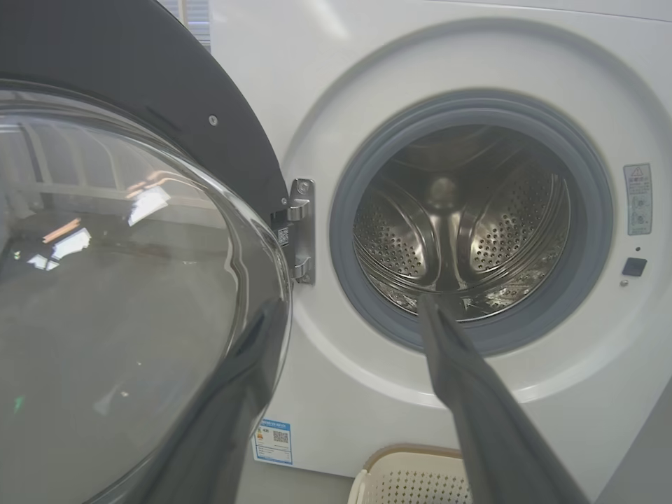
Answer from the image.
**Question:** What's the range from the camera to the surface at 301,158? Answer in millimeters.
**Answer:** It's roughly 383 millimeters from the lens.

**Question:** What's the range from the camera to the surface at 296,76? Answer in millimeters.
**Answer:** It's roughly 341 millimeters from the lens.

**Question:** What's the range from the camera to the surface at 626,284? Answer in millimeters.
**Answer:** It's roughly 370 millimeters from the lens.

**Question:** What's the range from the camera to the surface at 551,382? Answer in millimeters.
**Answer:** It's roughly 438 millimeters from the lens.

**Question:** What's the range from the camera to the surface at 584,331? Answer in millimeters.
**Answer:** It's roughly 406 millimeters from the lens.

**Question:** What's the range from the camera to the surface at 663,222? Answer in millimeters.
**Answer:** It's roughly 333 millimeters from the lens.

